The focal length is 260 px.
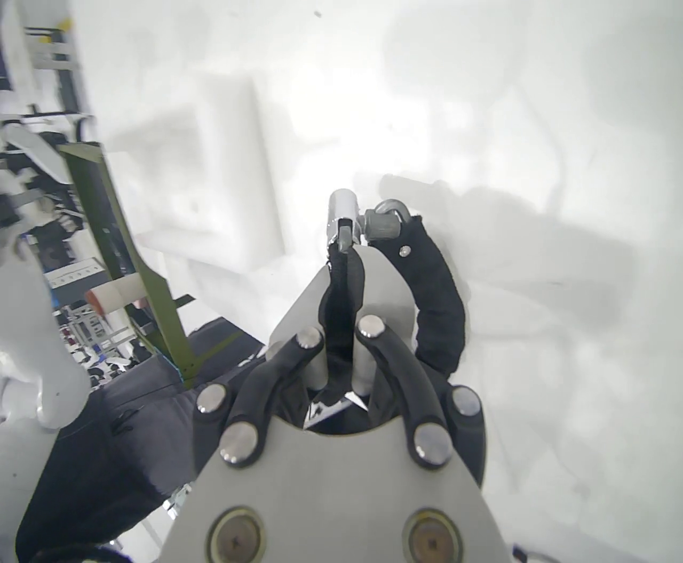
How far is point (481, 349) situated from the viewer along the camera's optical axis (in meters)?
0.188

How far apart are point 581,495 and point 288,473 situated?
11.49 inches

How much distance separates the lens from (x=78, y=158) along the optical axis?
615 millimetres

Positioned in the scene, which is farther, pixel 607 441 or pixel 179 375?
pixel 179 375

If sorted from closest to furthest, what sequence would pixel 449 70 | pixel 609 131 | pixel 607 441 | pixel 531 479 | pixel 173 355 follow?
pixel 609 131
pixel 449 70
pixel 607 441
pixel 531 479
pixel 173 355

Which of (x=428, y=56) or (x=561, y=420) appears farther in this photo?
(x=561, y=420)

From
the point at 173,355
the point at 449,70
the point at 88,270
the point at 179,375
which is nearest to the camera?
the point at 449,70

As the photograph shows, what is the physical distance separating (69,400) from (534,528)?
0.648 m

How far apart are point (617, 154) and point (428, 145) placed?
3.53 inches

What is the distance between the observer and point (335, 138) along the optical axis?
0.601 ft

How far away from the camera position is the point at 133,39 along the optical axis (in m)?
0.257

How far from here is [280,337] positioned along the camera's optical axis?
9.1 centimetres

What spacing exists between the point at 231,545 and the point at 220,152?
0.723ft

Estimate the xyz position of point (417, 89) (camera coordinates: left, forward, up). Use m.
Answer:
(-0.044, 0.143, 0.104)

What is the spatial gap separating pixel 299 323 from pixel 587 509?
1.017ft

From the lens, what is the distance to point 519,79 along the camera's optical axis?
11.7 cm

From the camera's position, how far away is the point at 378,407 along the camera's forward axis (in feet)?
0.259

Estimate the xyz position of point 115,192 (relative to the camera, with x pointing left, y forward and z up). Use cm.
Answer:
(44.3, 47.7, 15.3)

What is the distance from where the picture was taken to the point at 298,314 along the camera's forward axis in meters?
0.098

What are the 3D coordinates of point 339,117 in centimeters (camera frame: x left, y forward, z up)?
(0.1, 17.4, 10.6)

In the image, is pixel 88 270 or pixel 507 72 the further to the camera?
pixel 88 270

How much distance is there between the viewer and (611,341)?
0.456 feet

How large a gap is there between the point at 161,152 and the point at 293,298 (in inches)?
9.00
